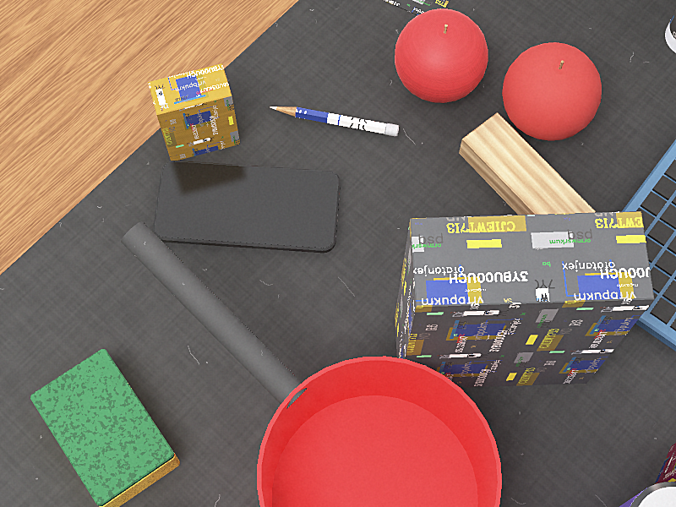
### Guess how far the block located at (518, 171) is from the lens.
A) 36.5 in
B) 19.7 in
A) 36.5 in

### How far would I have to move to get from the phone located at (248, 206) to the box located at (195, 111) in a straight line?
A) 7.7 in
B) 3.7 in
B) 3.7 in

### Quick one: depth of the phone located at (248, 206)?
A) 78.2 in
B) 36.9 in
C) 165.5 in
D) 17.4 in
B) 36.9 in

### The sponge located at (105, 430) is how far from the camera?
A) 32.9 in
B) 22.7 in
A) 32.9 in

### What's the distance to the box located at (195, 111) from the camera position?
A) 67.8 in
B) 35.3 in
B) 35.3 in

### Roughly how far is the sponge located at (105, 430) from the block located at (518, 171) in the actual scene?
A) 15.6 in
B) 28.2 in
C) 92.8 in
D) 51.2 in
A) 15.6 in

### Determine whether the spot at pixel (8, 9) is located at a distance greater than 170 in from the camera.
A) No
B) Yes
A) No

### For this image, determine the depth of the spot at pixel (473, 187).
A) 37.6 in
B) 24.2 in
A) 37.6 in

